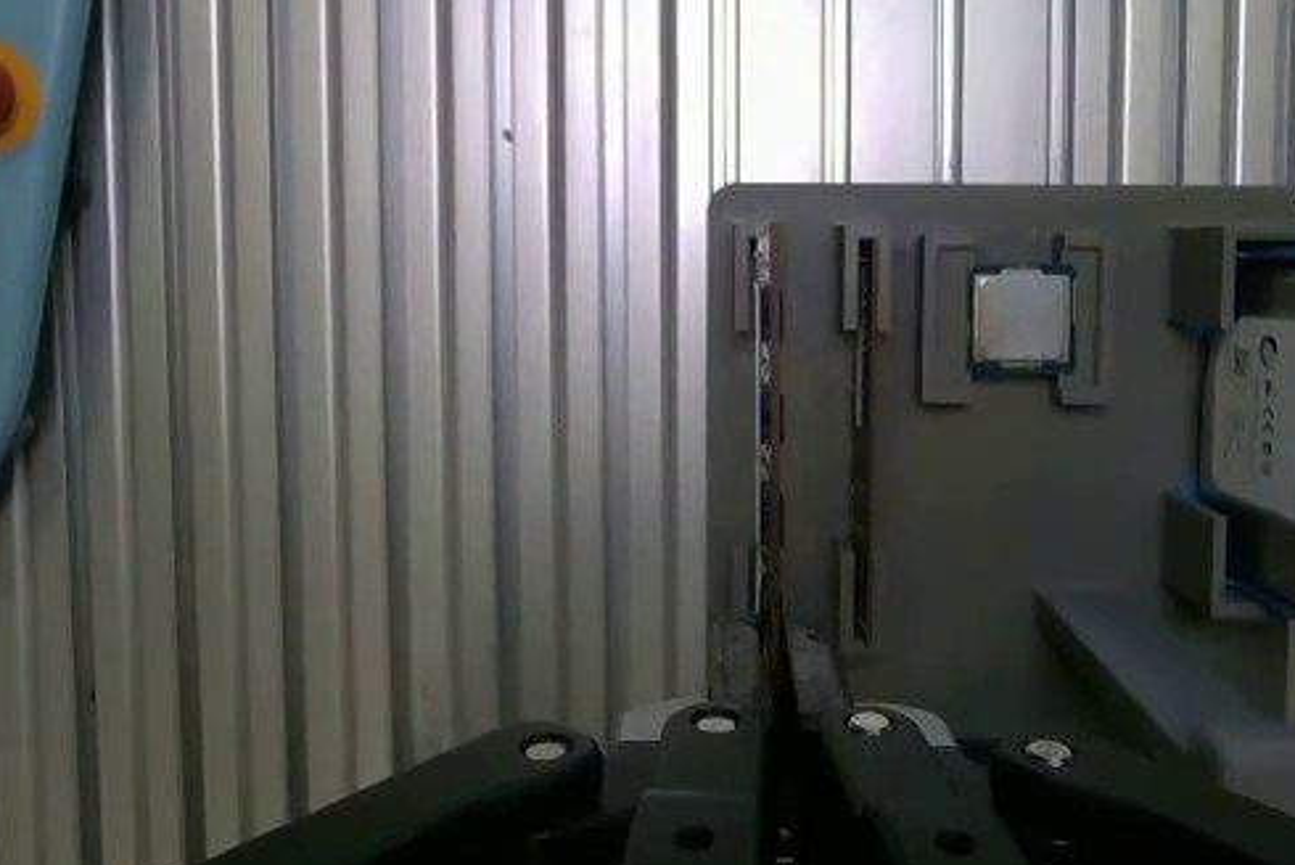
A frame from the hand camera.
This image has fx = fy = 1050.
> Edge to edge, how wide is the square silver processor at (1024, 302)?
about 0.034 m
